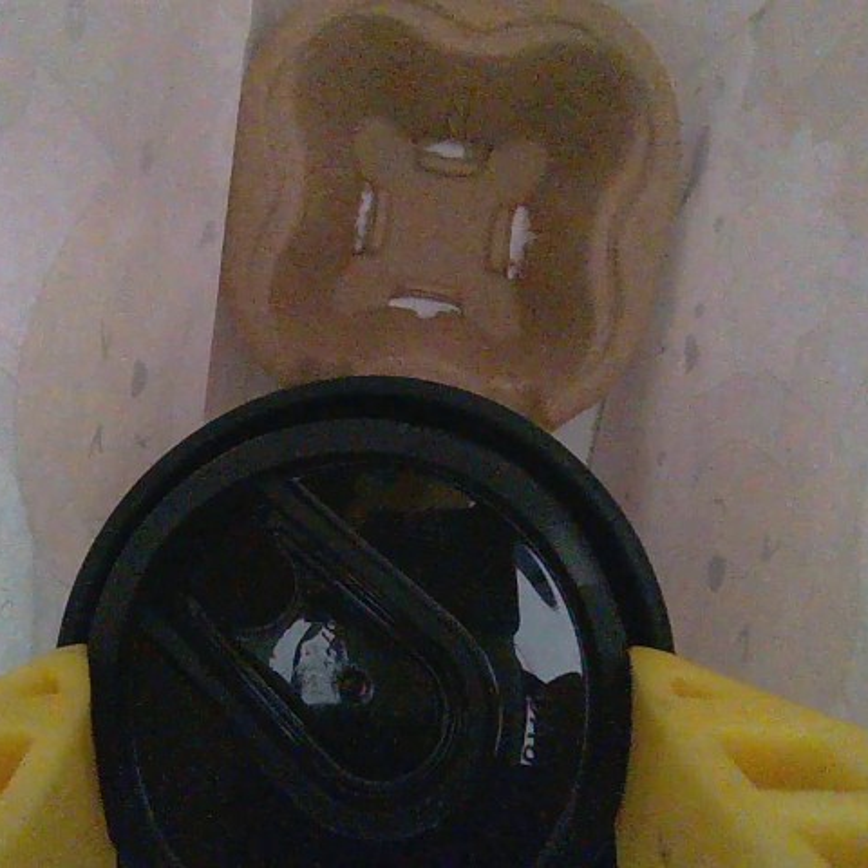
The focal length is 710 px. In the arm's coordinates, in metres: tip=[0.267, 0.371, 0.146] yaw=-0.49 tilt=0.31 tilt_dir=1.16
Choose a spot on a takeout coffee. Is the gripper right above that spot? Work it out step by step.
Takeout coffee: pixel (362, 673)
Where the gripper would land: (375, 693)
Error right in the picture: about -0.001 m
Error up in the picture: about 0.008 m
Picture right, in the arm's axes = (cos(yaw), sin(yaw)) = (cos(-0.49), sin(-0.49)) = (0.882, -0.471)
Picture up, in the arm's axes = (-sin(yaw), cos(yaw)) = (0.471, 0.882)
Move = error right * picture right + error up * picture up = -0.001 * (0.882, -0.471) + 0.008 * (0.471, 0.882) = (0.003, 0.008) m
Goal = tip + move = (0.267, 0.371) + (0.003, 0.008) = (0.270, 0.379) m
Distance to move = sqrt(0.003^2 + 0.008^2) = 0.009 m
Lined up (within 0.02 m)? 0.009 < 0.02, so yes
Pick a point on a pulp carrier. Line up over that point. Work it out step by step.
Pulp carrier: pixel (447, 199)
Where the gripper would land: (375, 693)
Error right in the picture: about 0.018 m
Error up in the picture: about 0.085 m
Picture right, in the arm's axes = (cos(yaw), sin(yaw)) = (cos(-0.49), sin(-0.49)) = (0.882, -0.471)
Picture up, in the arm's axes = (-sin(yaw), cos(yaw)) = (0.471, 0.882)
Move = error right * picture right + error up * picture up = 0.018 * (0.882, -0.471) + 0.085 * (0.471, 0.882) = (0.056, 0.066) m
Goal = tip + move = (0.267, 0.371) + (0.056, 0.066) = (0.323, 0.437) m
Distance to move = sqrt(0.056^2 + 0.066^2) = 0.087 m
Lined up already (within 0.02 m)? 0.087 >= 0.02, so no
